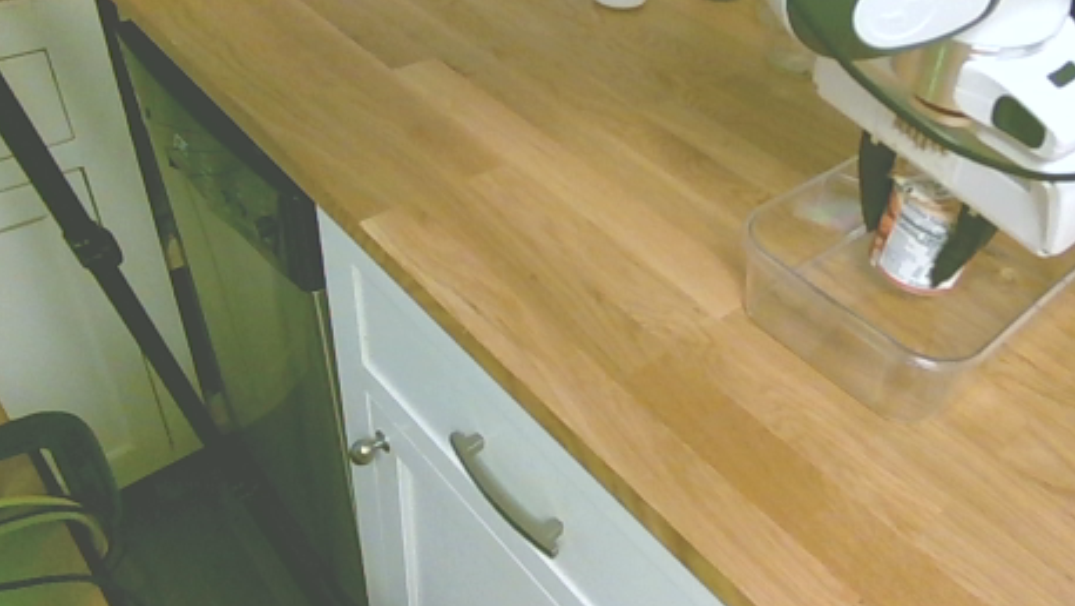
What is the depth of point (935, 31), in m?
0.423
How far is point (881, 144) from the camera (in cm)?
61.3
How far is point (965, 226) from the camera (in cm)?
58.3
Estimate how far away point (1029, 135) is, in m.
0.476
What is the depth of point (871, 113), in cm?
59.4
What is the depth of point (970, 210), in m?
0.572
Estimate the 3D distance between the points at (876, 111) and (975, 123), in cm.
7.7
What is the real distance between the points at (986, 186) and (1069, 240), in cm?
5.4
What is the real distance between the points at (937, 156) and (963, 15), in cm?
15.7
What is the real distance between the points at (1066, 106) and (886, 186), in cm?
17.9
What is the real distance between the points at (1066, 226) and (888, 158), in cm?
13.7
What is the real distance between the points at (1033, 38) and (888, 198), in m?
0.202
